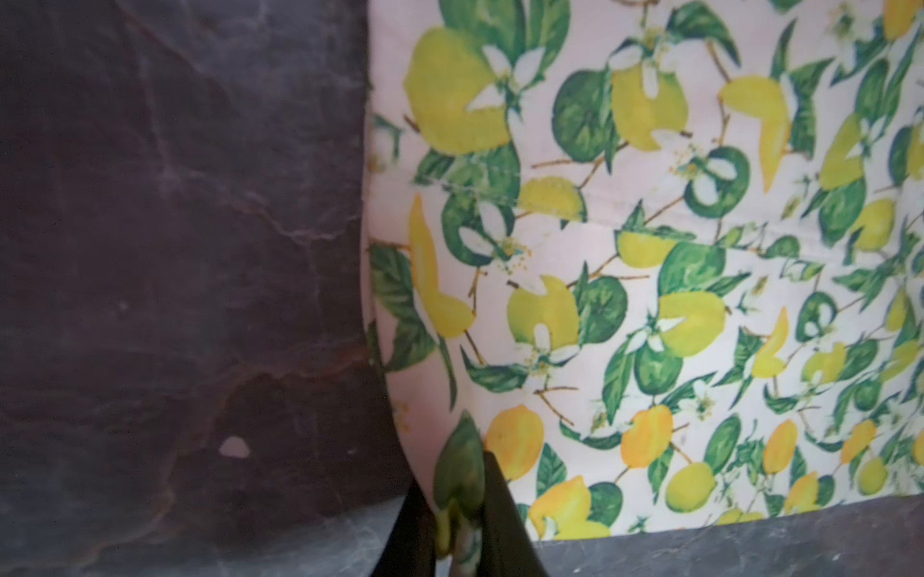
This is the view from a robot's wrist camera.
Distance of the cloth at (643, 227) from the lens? Approx. 9.1 cm.
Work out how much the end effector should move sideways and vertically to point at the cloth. Right: 5.3 cm; up: 6.1 cm.
